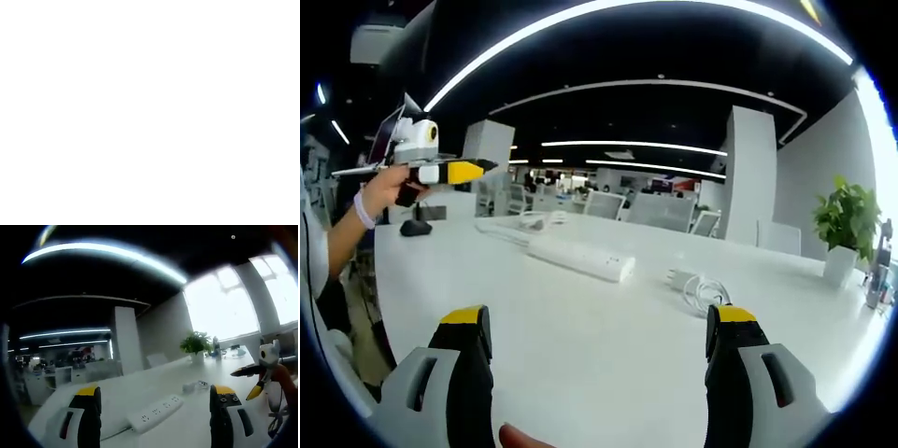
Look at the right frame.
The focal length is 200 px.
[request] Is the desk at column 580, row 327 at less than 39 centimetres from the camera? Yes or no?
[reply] Yes.
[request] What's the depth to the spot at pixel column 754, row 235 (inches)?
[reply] 79.8 inches.
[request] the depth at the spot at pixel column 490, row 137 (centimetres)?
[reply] 406.6 centimetres.
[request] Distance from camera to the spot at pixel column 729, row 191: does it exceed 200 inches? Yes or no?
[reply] No.
